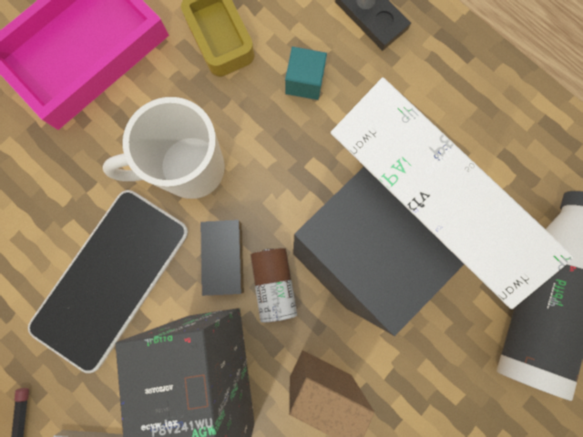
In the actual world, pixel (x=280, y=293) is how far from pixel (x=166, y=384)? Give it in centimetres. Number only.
15
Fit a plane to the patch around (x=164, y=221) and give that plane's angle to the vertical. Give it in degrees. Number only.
90
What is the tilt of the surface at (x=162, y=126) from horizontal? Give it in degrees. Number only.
86
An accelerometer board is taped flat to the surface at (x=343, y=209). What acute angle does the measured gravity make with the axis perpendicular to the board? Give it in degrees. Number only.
0
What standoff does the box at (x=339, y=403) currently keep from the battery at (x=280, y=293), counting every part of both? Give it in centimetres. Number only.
3
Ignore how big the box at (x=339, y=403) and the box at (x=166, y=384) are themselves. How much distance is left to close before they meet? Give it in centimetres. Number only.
4
